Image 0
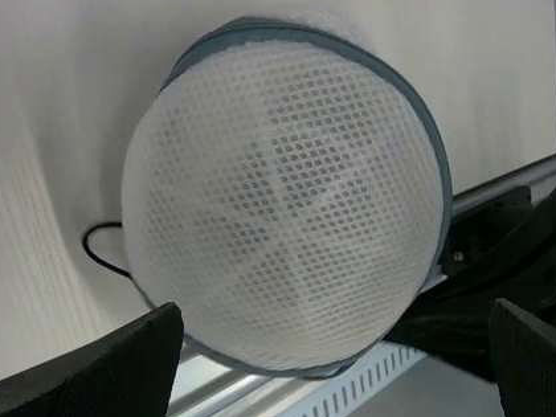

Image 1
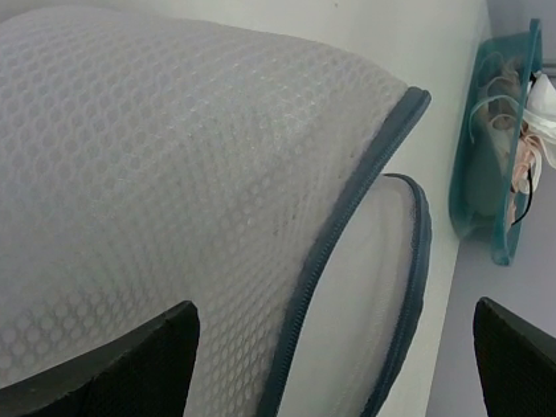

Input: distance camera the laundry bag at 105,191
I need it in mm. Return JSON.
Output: {"estimate_mm": 147}
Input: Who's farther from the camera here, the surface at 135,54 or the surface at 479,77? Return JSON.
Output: {"estimate": "surface at 479,77"}
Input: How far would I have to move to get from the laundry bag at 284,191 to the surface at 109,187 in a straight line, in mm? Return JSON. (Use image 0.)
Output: {"estimate_mm": 112}
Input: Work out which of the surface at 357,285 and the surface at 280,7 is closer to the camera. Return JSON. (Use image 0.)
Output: {"estimate": "surface at 357,285"}
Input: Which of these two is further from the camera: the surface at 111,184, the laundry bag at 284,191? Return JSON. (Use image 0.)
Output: {"estimate": "surface at 111,184"}
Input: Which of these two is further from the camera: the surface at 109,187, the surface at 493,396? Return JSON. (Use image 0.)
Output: {"estimate": "surface at 493,396"}
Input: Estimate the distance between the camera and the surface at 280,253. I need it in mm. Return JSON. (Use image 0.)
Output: {"estimate_mm": 230}
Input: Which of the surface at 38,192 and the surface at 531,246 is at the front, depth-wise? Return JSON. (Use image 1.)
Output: {"estimate": "surface at 38,192"}
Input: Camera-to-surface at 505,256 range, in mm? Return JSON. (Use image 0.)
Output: {"estimate_mm": 235}
